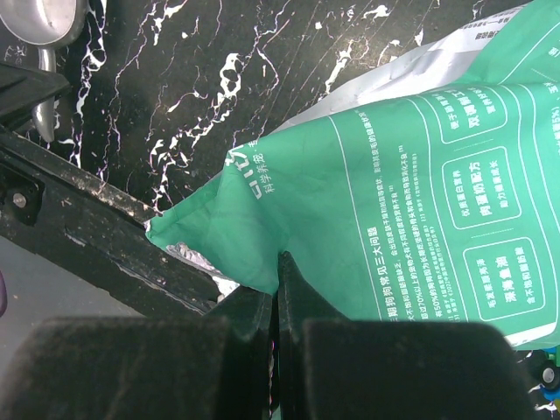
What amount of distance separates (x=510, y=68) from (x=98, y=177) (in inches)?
16.79

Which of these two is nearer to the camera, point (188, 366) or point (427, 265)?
point (188, 366)

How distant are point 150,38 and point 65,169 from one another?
0.662 feet

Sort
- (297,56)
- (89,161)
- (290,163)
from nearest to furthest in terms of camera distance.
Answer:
1. (290,163)
2. (297,56)
3. (89,161)

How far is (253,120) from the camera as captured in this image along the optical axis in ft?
1.173

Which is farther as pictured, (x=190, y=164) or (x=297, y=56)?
(x=190, y=164)

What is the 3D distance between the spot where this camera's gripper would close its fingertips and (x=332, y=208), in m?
0.035

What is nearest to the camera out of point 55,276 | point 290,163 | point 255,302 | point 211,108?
point 255,302

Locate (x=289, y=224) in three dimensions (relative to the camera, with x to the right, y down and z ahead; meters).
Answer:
(0.004, 0.005, 0.150)

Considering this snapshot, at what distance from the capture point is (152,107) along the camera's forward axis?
0.379 meters

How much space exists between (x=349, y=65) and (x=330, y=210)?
8.53 inches

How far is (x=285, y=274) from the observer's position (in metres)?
0.113

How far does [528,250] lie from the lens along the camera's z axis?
16.2 cm

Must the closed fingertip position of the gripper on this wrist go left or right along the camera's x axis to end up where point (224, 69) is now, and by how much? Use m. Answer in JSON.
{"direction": "left", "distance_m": 0.056}

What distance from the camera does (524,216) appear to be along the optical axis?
0.163 m

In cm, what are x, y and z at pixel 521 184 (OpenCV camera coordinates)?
(11.6, -1.4, 16.4)

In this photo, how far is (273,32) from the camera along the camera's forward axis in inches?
12.89

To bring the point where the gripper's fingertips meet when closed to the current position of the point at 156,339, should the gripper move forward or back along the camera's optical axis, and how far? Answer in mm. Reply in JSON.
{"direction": "back", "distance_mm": 118}

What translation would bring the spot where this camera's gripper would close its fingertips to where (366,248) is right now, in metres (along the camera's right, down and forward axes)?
(0.042, -0.003, 0.014)

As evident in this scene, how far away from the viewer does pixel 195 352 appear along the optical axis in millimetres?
31

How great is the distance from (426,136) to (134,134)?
34.0 cm

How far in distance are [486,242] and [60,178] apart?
476 millimetres

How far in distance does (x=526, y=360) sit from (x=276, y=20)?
436 millimetres

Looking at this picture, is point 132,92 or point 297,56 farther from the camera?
point 132,92

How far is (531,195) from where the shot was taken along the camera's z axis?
0.535ft

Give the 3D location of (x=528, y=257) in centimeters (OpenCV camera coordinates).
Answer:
(11.8, 2.1, 16.2)

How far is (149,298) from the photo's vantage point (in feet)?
1.515
